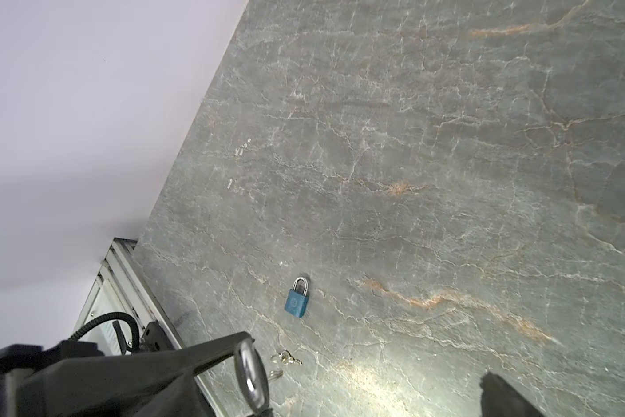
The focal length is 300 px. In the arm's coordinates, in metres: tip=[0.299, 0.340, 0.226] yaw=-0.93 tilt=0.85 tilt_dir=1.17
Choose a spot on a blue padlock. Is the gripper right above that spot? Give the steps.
Blue padlock: pixel (296, 302)
Going straight down, the gripper lands at: (451, 331)
Error right in the picture ≈ -0.170 m
Error up in the picture ≈ 0.023 m
Picture right, in the arm's axes = (cos(yaw), sin(yaw)) = (cos(-0.93), sin(-0.93)) = (0.598, -0.802)
Picture up, in the arm's axes = (-sin(yaw), cos(yaw)) = (0.802, 0.598)
Move = error right × picture right + error up × picture up = -0.170 × (0.598, -0.802) + 0.023 × (0.802, 0.598) = (-0.083, 0.150) m
Target = tip + move = (0.299, 0.340) + (-0.083, 0.150) = (0.216, 0.490) m
Distance to move = √((-0.083)² + 0.150²) = 0.171 m
Lined up (within 0.02 m)? 0.171 ≥ 0.02, so no
